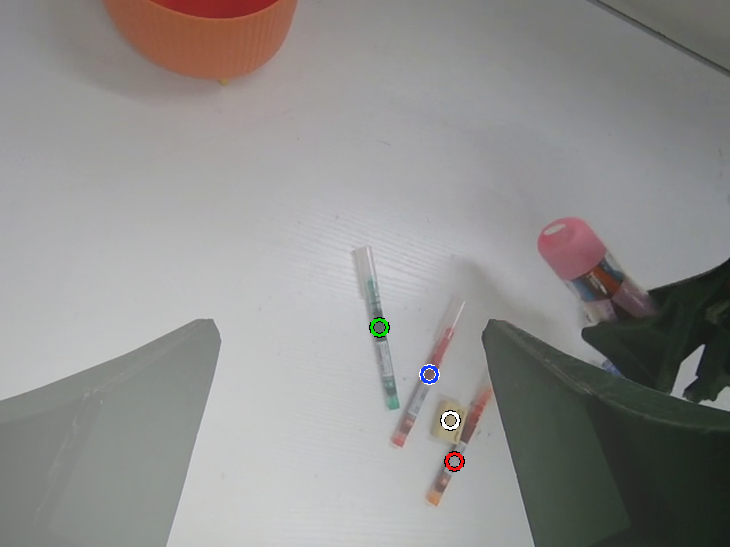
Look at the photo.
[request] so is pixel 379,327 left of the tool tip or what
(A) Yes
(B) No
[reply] B
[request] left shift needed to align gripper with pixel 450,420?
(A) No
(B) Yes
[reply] A
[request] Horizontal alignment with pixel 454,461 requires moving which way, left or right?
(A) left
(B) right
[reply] B
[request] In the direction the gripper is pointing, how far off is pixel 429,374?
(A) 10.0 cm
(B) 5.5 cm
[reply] A
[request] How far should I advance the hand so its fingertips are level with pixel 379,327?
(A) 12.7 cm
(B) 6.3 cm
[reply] A
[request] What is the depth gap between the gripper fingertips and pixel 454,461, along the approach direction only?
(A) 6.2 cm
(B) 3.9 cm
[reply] B
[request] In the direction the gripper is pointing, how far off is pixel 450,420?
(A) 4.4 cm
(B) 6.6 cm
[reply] B
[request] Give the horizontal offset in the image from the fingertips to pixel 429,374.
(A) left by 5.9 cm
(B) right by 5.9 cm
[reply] B
